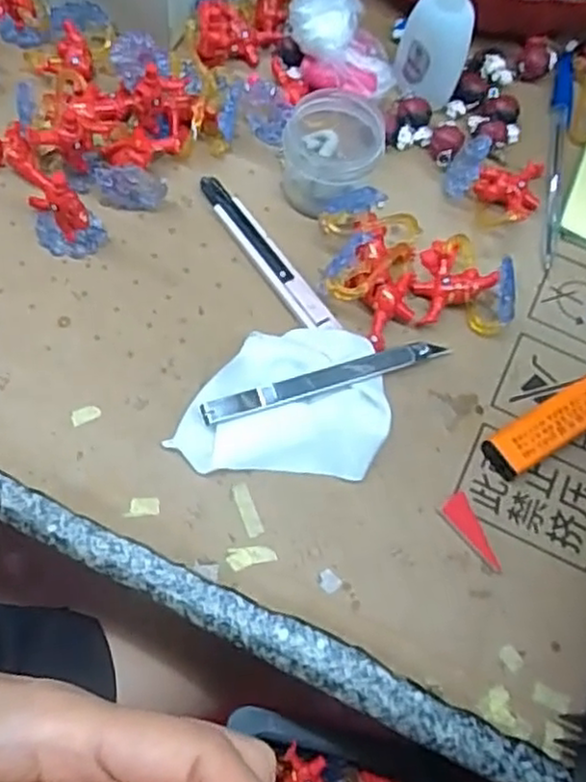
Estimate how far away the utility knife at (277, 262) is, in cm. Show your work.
Opposite edges: (201, 177), (325, 328)
Real size parallel to the image plane ≈ 10.7 cm
Size in pixels = sqrt((325 - 201)^2 + (328 - 177)^2) = 195 px
Focal length ≈ 710 px
Depth = focal length * real size / size in pixels = 710 * 10.7 / 195 = 39.0 cm
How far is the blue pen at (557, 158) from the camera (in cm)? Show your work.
Opposite edges: (566, 48), (548, 273)
Real size parallel to the image plane ≈ 13.5 cm
Size in pixels = sqrt((566 - 548)^2 + (273 - 48)^2) = 226 px
Depth = focal length * real size / size in pixels = 710 * 13.5 / 226 = 42.4 cm
